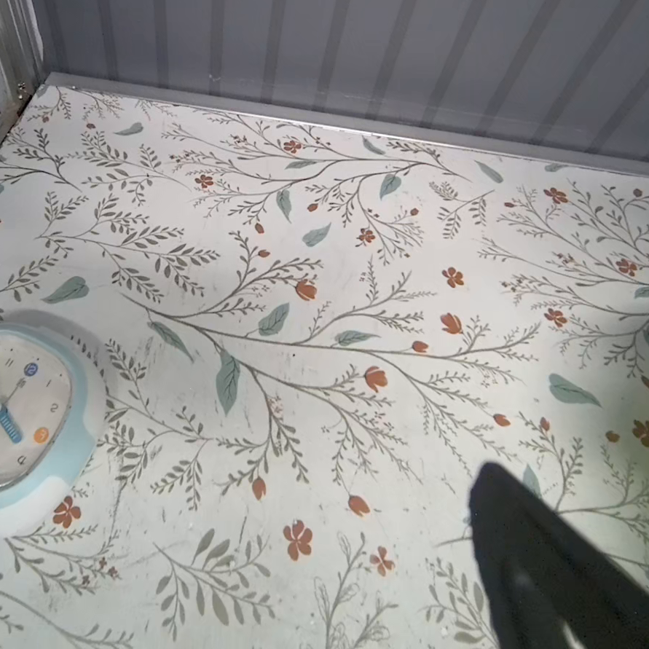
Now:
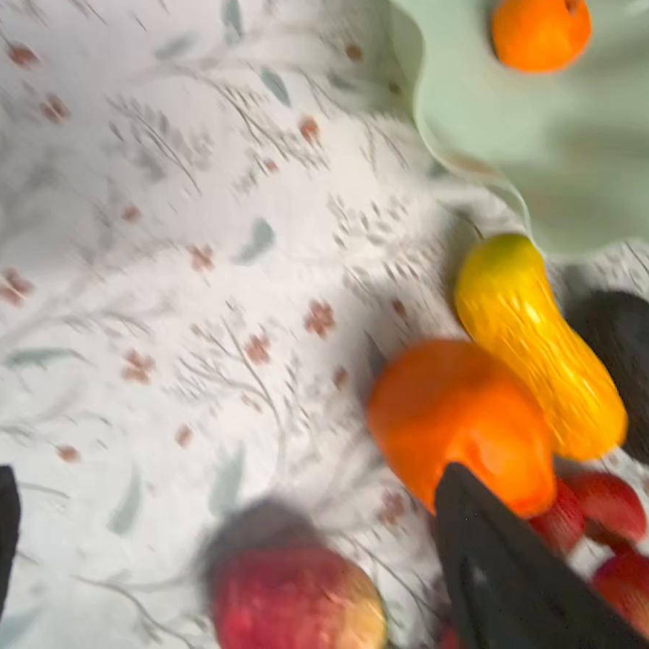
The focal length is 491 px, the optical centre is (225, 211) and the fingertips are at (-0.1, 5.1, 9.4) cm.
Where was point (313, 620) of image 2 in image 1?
out of view
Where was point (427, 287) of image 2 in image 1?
out of view
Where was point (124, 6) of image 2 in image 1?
[437, 470]
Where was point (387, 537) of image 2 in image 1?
out of view
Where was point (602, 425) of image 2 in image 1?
out of view
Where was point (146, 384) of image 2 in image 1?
out of view
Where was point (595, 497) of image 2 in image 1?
out of view
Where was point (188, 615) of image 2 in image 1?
out of view
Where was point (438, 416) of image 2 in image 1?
out of view
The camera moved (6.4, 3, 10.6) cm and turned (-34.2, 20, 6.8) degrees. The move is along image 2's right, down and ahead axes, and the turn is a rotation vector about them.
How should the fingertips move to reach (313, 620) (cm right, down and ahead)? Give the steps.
Match in image 1: out of view, so can't triangulate
Depth by eye ≈ 18.9 cm
Right of the camera ≈ 3.4 cm
Down from the camera ≈ 14.7 cm
Offset = (right, down, depth) − fingertips = (3.4, 14.7, 18.9) − (-0.1, 5.1, 9.4) = (3.5, 9.6, 9.5) cm
Is that point where the fingertips would close? no
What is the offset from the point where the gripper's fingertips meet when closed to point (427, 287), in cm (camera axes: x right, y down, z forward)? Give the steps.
Match in image 1: out of view, so can't triangulate
Depth by eye ≈ 27.3 cm
Right of the camera ≈ 11.3 cm
Down from the camera ≈ 3.9 cm
Offset = (right, down, depth) − fingertips = (11.3, 3.9, 27.3) − (-0.1, 5.1, 9.4) = (11.4, -1.2, 17.9) cm
Is that point where the fingertips would close? no
